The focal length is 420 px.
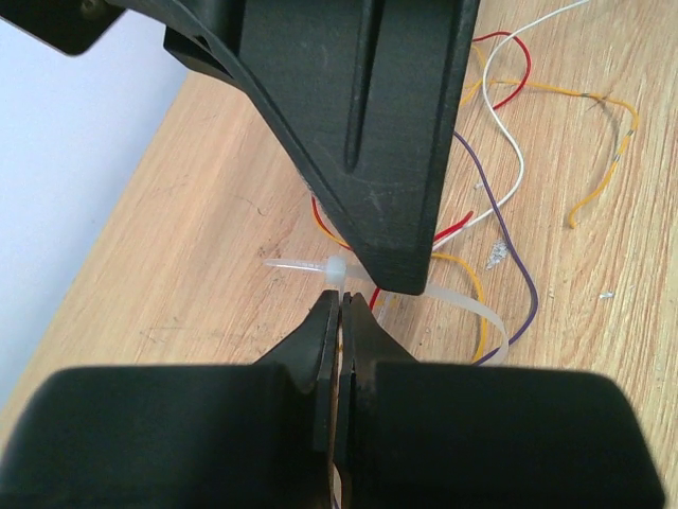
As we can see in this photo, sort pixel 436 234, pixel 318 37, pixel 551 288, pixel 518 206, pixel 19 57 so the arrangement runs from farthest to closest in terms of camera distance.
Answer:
1. pixel 19 57
2. pixel 436 234
3. pixel 518 206
4. pixel 551 288
5. pixel 318 37

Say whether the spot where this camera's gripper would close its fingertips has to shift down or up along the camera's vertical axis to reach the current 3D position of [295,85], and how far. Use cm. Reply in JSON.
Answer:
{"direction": "up", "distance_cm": 5.4}

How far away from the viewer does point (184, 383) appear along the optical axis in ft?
0.11

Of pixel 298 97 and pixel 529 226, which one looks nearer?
pixel 298 97

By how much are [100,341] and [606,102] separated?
1.522 ft

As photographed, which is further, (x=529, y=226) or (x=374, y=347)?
(x=529, y=226)

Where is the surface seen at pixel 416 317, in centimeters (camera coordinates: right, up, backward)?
(4.1, -3.3, -22.4)

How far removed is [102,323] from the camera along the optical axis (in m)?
0.43

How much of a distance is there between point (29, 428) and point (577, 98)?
269mm

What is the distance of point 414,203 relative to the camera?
0.313 ft

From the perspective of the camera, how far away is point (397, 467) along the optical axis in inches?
1.14

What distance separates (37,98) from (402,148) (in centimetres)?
62.9

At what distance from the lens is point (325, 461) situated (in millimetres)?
62

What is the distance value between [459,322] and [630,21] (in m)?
0.19

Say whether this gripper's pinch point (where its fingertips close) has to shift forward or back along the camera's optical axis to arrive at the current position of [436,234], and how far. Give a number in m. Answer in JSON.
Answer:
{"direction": "forward", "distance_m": 0.090}

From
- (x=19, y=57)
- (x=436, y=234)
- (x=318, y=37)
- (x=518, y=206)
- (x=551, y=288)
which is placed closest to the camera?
(x=318, y=37)

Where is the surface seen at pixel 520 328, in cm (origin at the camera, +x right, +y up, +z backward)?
(8.3, -3.3, -19.0)

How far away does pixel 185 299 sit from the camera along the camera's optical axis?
0.36 m

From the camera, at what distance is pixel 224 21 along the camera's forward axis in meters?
0.09

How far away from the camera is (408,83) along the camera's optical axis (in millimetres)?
85

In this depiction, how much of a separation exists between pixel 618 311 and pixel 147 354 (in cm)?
34.5

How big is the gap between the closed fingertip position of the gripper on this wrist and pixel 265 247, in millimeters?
188

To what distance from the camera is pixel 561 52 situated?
24.6cm

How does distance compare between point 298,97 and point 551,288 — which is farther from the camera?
point 551,288

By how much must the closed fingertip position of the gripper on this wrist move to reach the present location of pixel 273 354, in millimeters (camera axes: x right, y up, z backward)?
(-8, -3, 62)

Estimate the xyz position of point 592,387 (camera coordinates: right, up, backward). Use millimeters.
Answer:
(20, -10, -33)

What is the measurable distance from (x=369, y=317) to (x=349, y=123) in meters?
0.05
